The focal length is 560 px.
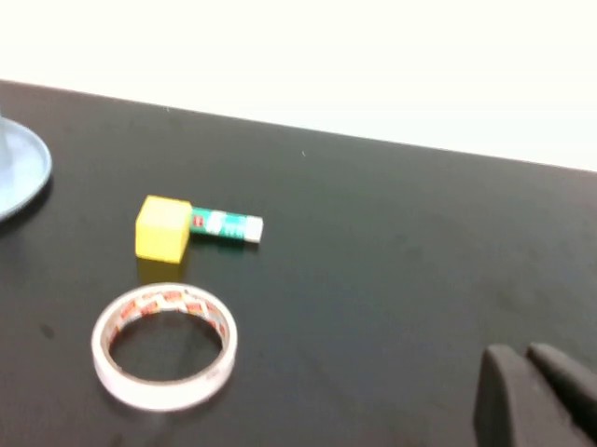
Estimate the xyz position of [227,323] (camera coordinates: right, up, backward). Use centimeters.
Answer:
(-4.4, -6.5, -38.9)

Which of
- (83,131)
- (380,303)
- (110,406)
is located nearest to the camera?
(110,406)

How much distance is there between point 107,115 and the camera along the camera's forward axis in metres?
0.603

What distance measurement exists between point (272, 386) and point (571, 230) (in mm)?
376

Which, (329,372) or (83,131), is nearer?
(329,372)

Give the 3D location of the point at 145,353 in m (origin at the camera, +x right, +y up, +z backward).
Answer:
(-0.098, -0.083, -0.379)

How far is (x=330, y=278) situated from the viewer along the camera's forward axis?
1.529 ft

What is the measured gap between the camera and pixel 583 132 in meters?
0.658

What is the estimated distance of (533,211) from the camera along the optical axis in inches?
23.43

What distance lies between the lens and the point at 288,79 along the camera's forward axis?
625mm

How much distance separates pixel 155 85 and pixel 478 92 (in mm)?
359

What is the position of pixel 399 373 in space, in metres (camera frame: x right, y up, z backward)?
(0.077, -0.103, -0.402)

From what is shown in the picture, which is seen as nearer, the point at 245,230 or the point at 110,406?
the point at 110,406

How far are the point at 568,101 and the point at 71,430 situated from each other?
0.593m

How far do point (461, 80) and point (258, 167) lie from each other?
0.245 metres

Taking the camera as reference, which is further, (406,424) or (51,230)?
(51,230)

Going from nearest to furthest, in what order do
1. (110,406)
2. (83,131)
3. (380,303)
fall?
(110,406) < (380,303) < (83,131)

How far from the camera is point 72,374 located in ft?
1.177

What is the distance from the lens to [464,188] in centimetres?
60.9

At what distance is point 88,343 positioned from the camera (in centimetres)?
37.9

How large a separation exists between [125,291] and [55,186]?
0.468ft

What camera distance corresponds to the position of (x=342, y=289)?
1.504 ft

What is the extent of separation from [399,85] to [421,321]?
0.974 ft
